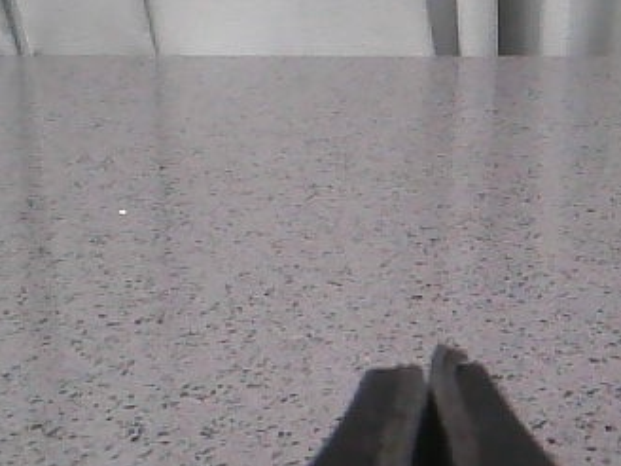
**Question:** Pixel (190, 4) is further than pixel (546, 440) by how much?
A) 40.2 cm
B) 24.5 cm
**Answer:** A

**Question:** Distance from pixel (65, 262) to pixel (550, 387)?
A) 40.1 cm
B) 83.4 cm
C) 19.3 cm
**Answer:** C

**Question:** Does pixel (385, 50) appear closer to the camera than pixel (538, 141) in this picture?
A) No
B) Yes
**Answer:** A

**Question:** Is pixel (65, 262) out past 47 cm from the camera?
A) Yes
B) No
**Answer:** B

